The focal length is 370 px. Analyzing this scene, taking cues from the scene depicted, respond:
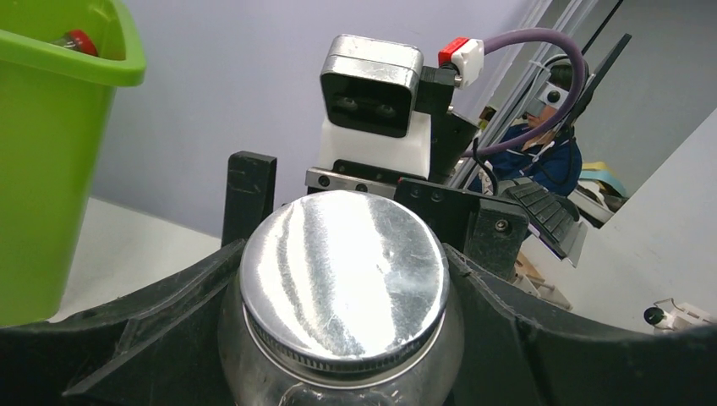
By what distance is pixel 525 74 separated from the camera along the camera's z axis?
70.5 centimetres

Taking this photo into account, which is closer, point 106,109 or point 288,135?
point 106,109

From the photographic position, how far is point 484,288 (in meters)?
0.094

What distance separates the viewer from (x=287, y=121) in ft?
2.436

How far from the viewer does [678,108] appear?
91.35 inches

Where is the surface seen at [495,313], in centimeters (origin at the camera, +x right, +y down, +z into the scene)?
(3.1, 2.4, 8.1)

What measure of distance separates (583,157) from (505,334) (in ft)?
10.475

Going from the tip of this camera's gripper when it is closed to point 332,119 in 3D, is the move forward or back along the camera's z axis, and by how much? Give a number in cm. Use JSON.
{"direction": "forward", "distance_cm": 3.8}

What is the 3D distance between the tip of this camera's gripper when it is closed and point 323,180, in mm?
57

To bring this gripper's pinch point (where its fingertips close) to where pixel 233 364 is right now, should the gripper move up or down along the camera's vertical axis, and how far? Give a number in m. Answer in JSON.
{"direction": "down", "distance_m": 0.021}

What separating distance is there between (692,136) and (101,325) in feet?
9.599

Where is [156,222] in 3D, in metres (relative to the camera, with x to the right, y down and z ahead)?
(-0.408, 0.029, 0.743)

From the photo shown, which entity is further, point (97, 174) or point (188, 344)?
point (97, 174)

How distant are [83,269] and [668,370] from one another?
71.8 centimetres

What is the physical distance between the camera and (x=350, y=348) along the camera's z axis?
0.072 meters

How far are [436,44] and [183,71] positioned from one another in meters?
0.499

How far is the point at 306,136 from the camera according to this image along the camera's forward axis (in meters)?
0.762

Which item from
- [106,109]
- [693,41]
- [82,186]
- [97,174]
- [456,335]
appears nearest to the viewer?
[456,335]

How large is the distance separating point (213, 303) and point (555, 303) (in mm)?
2686

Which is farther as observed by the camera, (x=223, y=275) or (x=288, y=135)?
(x=288, y=135)

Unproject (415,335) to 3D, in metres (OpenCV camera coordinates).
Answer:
(0.012, 0.026, 0.075)

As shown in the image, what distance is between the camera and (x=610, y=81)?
2741 millimetres

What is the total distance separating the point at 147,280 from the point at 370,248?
25.41 inches

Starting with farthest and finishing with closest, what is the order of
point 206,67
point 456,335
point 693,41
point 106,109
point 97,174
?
point 693,41 > point 97,174 > point 206,67 > point 106,109 > point 456,335

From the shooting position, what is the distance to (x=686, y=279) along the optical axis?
6.295 feet

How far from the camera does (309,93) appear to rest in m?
0.723

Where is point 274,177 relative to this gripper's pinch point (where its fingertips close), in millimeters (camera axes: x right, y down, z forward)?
(-35, -32, 31)
